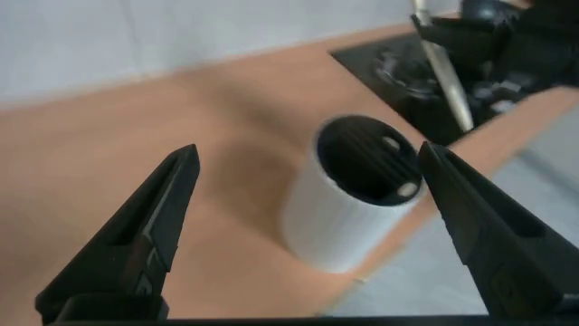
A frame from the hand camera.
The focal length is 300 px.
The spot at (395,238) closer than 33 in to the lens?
yes

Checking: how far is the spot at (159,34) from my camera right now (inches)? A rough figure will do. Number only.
24

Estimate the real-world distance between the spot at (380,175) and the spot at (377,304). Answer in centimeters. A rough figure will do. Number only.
116

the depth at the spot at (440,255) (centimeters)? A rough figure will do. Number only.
140

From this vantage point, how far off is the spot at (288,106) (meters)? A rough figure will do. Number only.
0.69

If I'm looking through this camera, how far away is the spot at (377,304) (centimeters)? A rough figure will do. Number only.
130

